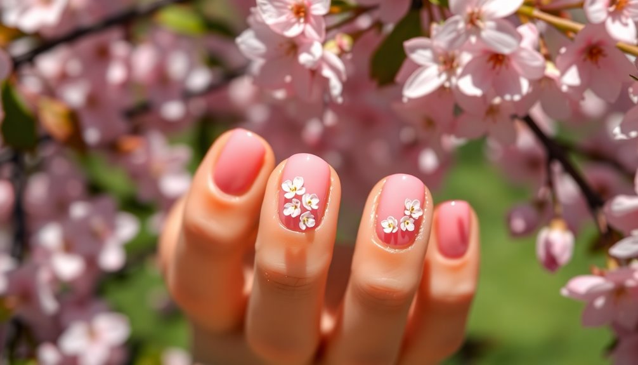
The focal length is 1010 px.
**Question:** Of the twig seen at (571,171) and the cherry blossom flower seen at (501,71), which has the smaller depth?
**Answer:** the cherry blossom flower

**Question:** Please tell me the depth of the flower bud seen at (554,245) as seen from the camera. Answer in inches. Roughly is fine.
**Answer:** 10 inches

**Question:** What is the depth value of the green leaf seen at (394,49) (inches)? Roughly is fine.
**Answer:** 10 inches

